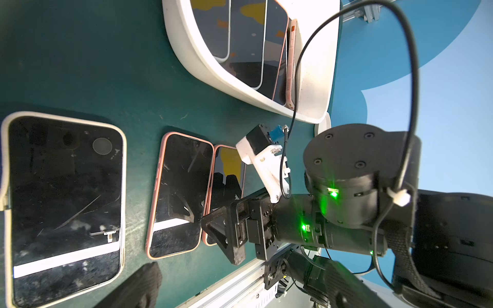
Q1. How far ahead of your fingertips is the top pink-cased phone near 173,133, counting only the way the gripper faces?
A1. About 14.1 cm.

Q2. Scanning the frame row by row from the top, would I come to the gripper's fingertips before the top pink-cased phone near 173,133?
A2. No.

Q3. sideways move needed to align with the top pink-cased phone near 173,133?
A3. 8.5 cm left.

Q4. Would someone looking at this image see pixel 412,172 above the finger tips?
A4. Yes.

